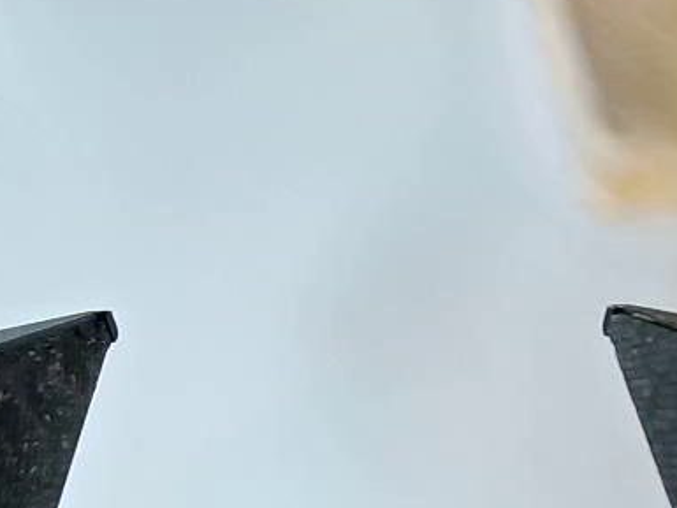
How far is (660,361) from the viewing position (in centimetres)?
8.1

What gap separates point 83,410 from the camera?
0.086 meters

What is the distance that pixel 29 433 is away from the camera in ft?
0.238

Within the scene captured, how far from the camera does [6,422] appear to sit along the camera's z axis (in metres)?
0.069

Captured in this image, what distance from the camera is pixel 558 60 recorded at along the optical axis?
20.0 cm
